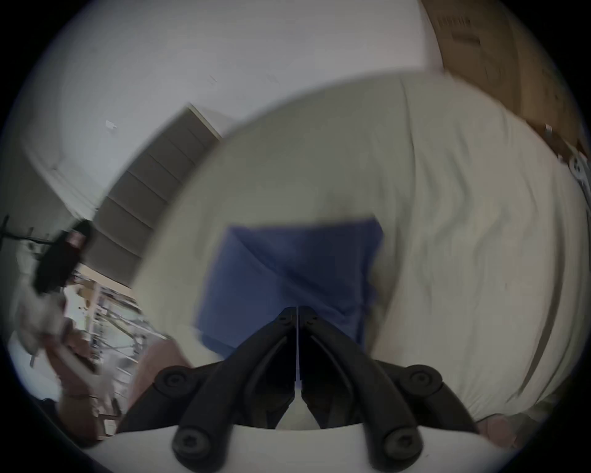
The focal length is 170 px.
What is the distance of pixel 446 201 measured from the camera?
147mm

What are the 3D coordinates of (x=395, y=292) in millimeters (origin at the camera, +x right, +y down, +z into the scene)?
(96, 53, 144)

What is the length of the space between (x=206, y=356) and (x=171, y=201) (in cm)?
87.8

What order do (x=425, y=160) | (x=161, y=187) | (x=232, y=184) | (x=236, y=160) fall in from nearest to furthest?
(x=425, y=160) < (x=232, y=184) < (x=236, y=160) < (x=161, y=187)

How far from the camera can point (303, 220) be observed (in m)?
0.24

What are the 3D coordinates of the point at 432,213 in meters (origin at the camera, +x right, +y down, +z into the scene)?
(0.151, -0.026, 0.153)

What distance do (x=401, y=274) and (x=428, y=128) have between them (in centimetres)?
25.2

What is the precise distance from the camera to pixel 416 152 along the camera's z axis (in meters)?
0.19

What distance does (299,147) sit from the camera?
339 mm

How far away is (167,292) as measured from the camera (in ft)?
1.16

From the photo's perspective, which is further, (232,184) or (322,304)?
(232,184)

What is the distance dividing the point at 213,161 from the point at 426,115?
761 mm

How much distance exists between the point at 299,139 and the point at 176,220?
524mm

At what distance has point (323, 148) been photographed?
0.972ft

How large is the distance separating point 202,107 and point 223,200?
1067 mm

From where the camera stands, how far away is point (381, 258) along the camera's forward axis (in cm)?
16.5

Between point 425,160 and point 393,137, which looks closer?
point 425,160

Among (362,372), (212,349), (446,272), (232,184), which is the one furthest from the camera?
(232,184)

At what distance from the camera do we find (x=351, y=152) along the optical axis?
0.26m

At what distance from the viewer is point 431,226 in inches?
5.87

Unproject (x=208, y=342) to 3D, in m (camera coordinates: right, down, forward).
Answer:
(-0.134, 0.163, 0.217)

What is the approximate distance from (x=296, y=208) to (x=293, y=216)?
13 mm

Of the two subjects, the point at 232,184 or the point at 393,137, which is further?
the point at 232,184
